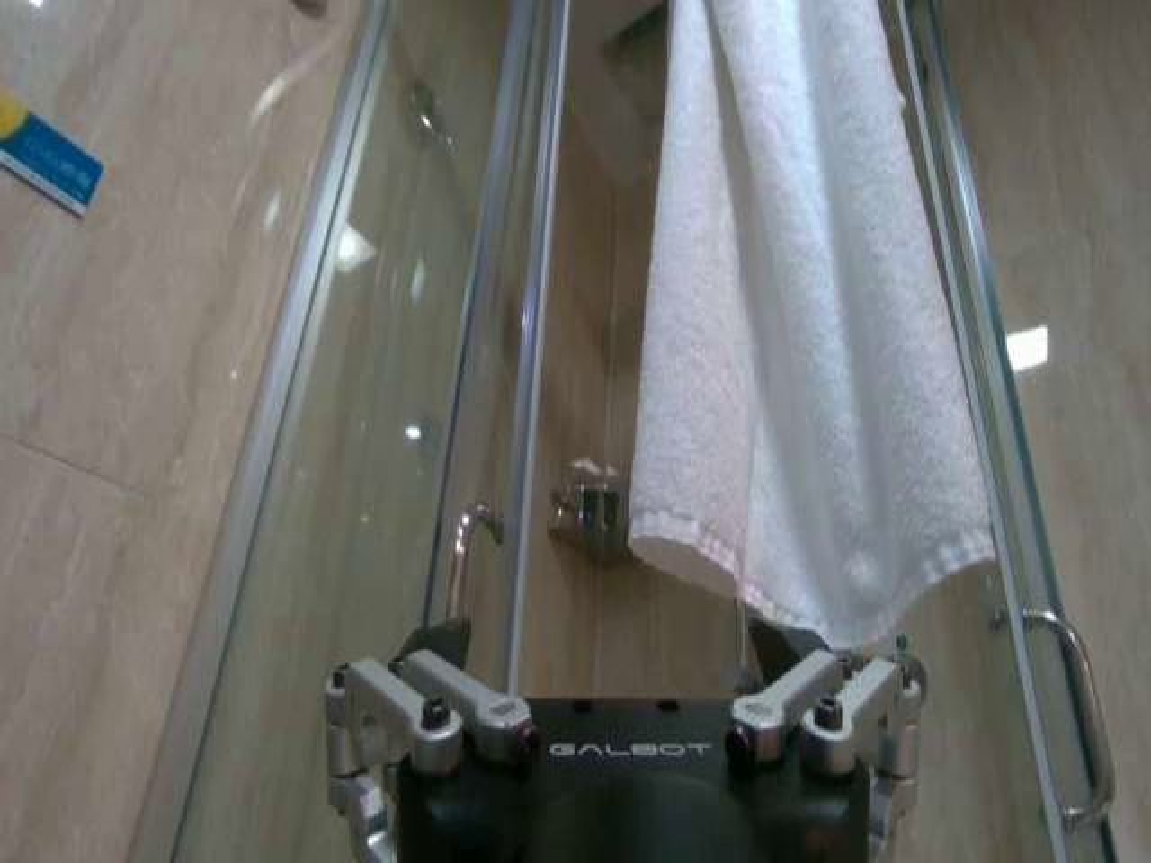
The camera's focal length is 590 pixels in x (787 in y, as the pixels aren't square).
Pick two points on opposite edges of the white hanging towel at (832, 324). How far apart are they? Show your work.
True size ≈ 20.5 cm
Opposite edges: (644, 324), (950, 324)
Size in the image = 950 - 644 = 306 px
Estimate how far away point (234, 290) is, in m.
0.82
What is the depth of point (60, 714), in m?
0.60
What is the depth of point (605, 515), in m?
1.35
